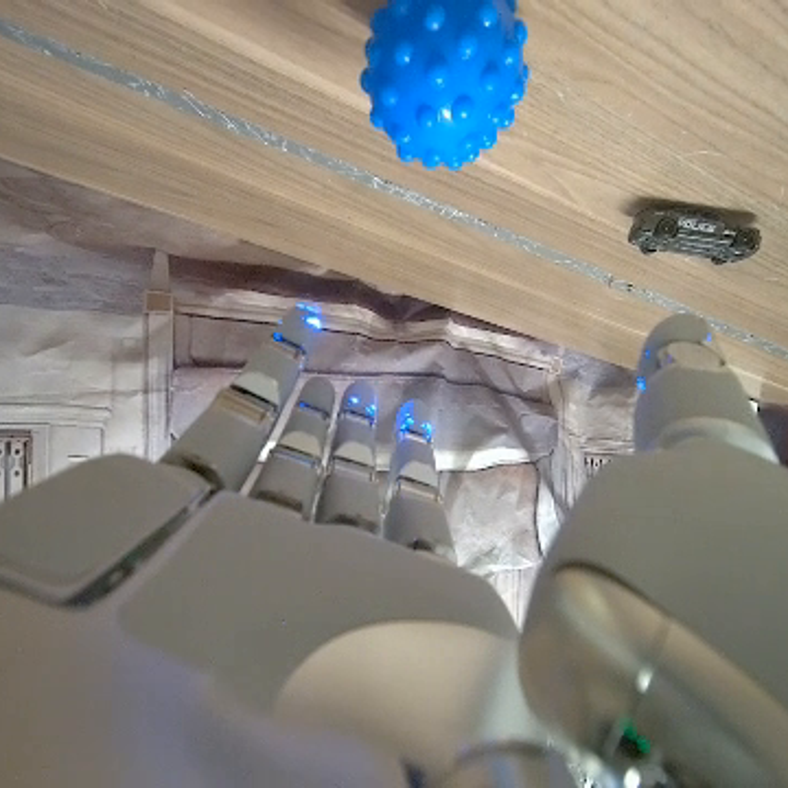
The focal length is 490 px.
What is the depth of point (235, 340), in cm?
52.9
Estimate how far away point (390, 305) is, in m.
0.630
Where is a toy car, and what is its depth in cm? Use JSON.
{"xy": [686, 230], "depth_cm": 30.0}
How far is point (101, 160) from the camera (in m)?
0.429
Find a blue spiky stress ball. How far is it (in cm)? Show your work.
Pixel: (447, 73)
Edge pixels: (362, 85), (524, 85)
Span in the image = 524 - 362 = 162 px
Actual span ≈ 6.0 cm
Depth = focal length * actual span / span in the image = 490 * 6.0 / 162 = 18.1 cm
